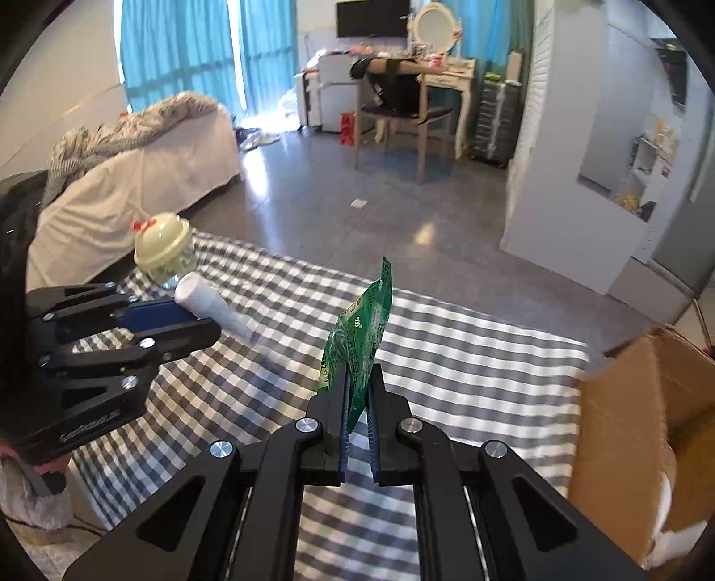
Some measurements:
(1) How far into the scene is pixel (370,278), counting from the camera?
A. 1.04 m
B. 0.50 m
Solution: A.
(2) How far into the scene is pixel (477,131), counting from the camera?
A. 1.68 m
B. 0.26 m
C. 0.90 m
D. 0.48 m
Solution: A.
(3) How far into the scene is pixel (406,384), counting from the camera?
A. 0.11 m
B. 0.21 m
Solution: B.
